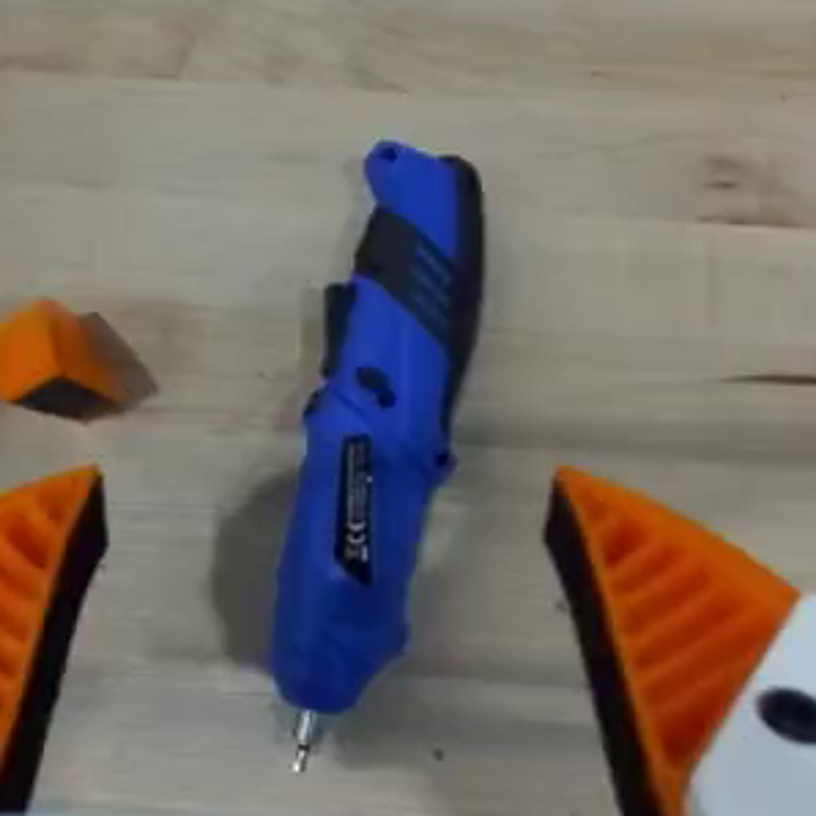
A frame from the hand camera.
Question: real length of the blue screwdriver at (373, 444)?
Answer: 0.200 m.

Question: What is the depth value of the blue screwdriver at (373, 444)?
Answer: 0.346 m.

Question: To grasp the blue screwdriver at (373, 444), what opening width is needed?
Answer: 0.053 m.

